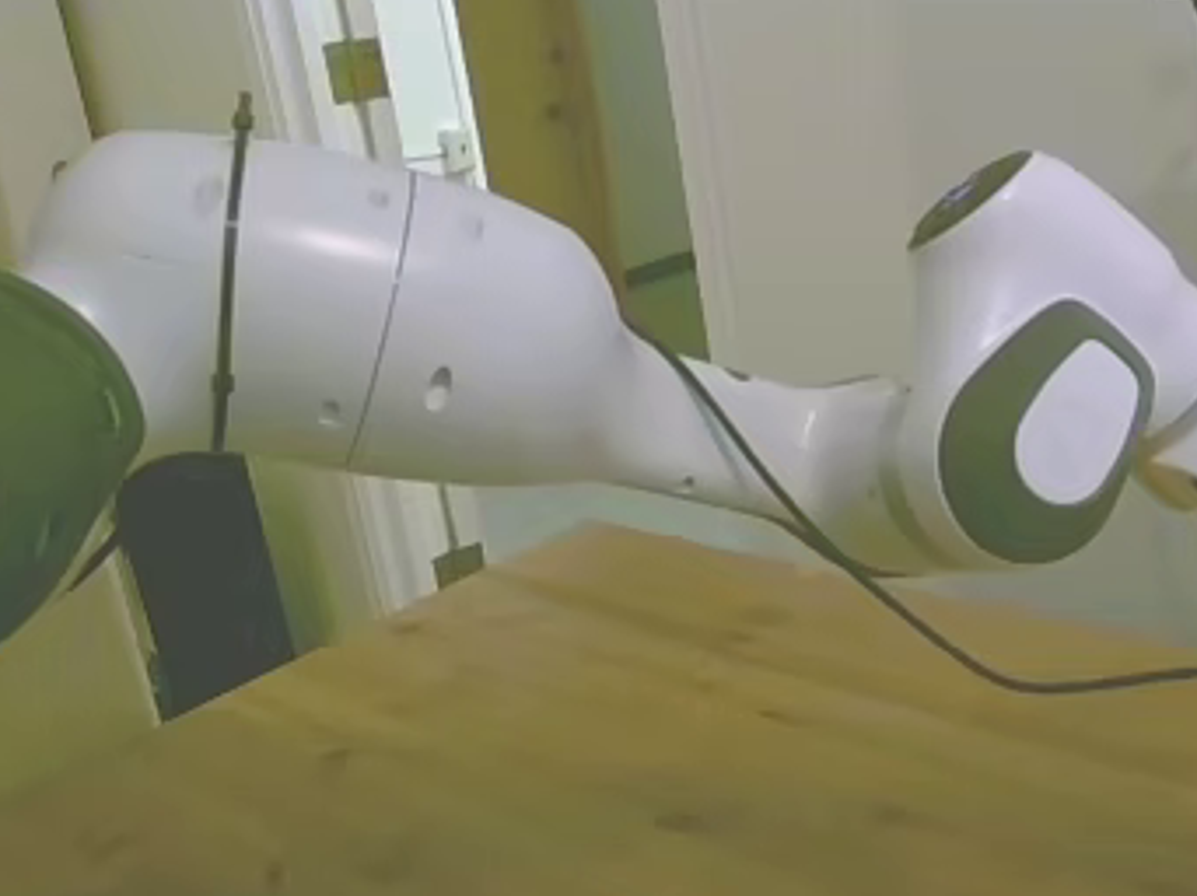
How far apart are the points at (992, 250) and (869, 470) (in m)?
0.107
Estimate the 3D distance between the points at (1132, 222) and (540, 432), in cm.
28.0
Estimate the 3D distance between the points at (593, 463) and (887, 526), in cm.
13.4
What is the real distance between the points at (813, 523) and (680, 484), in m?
0.070
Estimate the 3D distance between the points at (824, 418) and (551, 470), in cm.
17.8
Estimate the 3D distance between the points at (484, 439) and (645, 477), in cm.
13.4
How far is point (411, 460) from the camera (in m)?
0.461
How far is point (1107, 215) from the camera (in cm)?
58.8
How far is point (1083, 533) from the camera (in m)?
0.546
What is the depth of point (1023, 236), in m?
0.570
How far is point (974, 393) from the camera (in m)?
0.538
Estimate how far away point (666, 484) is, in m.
0.593
